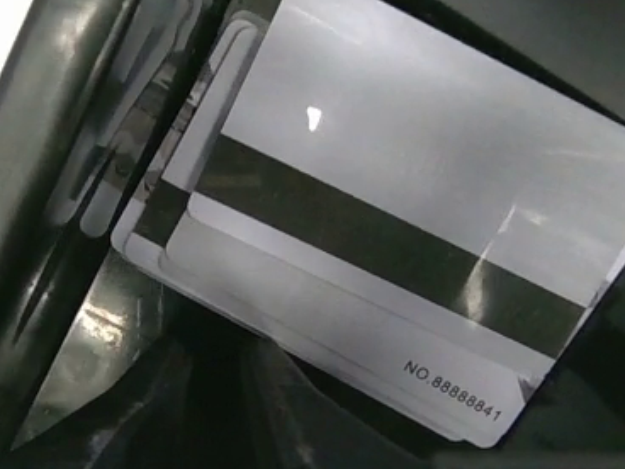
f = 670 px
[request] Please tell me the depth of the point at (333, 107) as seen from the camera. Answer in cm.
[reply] It's roughly 14.2cm from the lens.
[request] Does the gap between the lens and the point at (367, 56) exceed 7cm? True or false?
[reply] true
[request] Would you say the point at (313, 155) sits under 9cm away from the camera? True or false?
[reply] false
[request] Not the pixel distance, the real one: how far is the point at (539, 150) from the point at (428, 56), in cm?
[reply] About 3.1cm, straight-line.
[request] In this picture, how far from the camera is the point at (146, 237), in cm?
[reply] Close to 14.2cm.
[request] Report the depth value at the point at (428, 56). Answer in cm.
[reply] 14.3cm, roughly.
